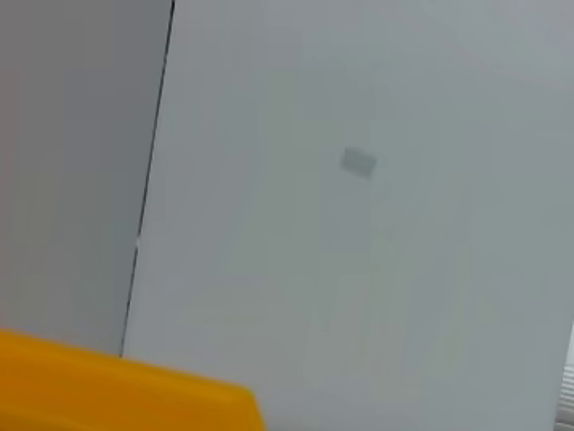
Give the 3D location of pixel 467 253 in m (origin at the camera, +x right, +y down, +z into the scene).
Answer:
(0.156, 0.033, 0.849)

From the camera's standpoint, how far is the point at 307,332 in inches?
34.81

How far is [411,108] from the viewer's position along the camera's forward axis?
33.73 inches

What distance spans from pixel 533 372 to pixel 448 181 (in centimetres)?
17.9

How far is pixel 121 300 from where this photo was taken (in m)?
0.905

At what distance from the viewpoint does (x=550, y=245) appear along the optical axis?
32.79 inches

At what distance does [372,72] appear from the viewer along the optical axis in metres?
0.864

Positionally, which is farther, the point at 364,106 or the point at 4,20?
the point at 364,106

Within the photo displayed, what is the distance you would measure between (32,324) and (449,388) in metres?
0.361

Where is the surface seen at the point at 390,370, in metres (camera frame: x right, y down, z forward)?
(0.092, 0.139, 0.867)

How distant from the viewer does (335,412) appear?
0.879 metres

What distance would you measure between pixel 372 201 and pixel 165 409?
382mm

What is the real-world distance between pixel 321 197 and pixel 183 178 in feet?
0.434

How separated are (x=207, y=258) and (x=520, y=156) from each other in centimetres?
29.3

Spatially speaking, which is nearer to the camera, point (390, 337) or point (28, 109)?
point (28, 109)

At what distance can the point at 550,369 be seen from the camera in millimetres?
836

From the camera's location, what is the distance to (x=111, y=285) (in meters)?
0.883

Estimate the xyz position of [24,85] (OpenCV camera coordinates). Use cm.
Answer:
(-19.0, -9.4, 70.8)

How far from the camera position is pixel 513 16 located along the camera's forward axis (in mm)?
835

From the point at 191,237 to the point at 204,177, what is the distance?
0.191 ft

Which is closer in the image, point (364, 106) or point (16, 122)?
point (16, 122)
